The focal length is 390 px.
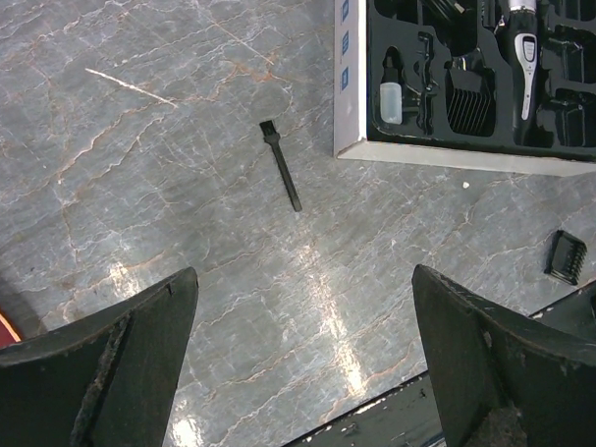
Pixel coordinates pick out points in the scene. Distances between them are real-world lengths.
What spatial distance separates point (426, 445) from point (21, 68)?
45.3 centimetres

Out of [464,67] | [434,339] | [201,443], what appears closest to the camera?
[434,339]

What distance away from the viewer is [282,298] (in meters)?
0.321

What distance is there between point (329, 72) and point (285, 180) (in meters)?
0.107

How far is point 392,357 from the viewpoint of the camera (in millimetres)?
345

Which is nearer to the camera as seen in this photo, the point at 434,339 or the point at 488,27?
the point at 434,339

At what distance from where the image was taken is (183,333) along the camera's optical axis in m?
0.131

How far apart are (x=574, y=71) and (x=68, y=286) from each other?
0.477 m

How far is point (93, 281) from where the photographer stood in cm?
28.6

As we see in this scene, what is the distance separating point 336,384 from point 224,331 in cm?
10.8

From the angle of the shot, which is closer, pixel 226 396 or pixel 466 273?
pixel 226 396

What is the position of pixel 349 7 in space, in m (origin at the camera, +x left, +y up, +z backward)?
(-0.041, 0.172, -0.305)

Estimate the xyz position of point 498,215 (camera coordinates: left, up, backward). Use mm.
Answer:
(-203, 8, -382)

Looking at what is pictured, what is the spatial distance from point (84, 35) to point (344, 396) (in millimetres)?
356

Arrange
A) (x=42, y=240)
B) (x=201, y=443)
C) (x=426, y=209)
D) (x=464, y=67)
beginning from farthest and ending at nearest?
1. (x=426, y=209)
2. (x=464, y=67)
3. (x=201, y=443)
4. (x=42, y=240)

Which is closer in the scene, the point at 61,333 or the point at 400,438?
the point at 61,333

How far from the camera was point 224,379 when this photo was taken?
1.006 feet

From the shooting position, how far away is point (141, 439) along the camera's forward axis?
0.099m

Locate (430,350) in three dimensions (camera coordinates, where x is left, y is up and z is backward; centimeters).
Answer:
(-4.4, -4.2, -12.5)

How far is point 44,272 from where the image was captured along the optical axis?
0.914 ft

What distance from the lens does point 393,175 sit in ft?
1.160

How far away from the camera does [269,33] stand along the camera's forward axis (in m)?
0.330

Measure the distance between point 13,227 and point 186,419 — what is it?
18.9 centimetres
